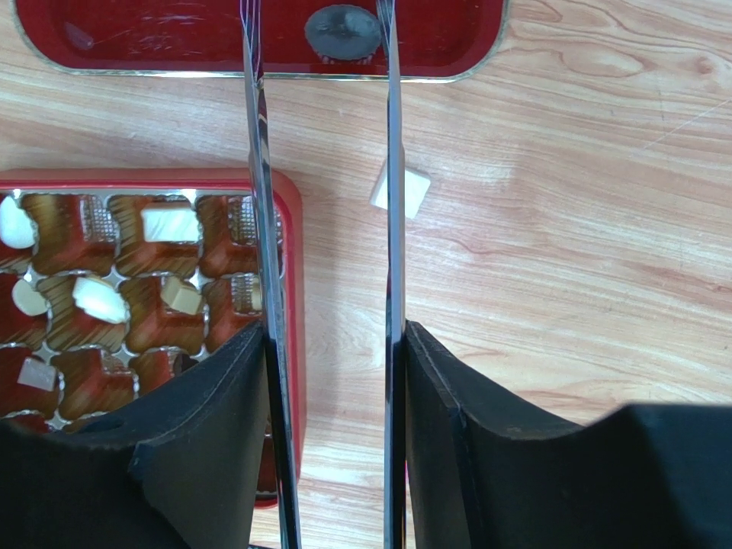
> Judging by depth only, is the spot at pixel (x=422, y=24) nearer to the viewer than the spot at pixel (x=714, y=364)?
Yes
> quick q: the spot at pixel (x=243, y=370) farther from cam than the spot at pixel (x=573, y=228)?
No
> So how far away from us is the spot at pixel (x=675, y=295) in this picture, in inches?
~12.1 in
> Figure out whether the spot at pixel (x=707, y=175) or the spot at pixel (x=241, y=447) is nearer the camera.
The spot at pixel (x=241, y=447)
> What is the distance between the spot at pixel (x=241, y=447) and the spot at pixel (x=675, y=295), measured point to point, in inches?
~11.7 in
